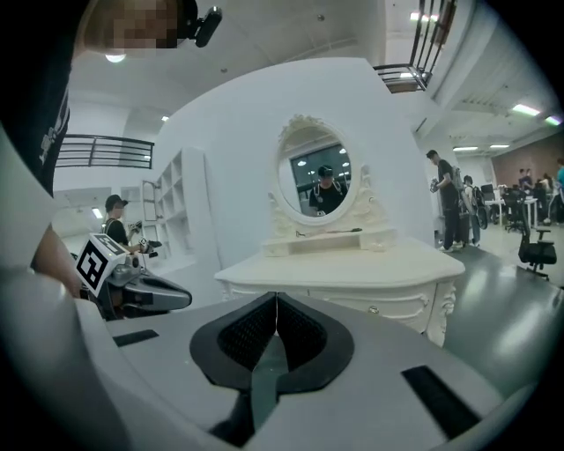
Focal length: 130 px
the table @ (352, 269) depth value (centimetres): 41.8
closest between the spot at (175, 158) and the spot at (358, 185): spot at (358, 185)
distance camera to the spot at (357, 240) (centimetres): 58.8
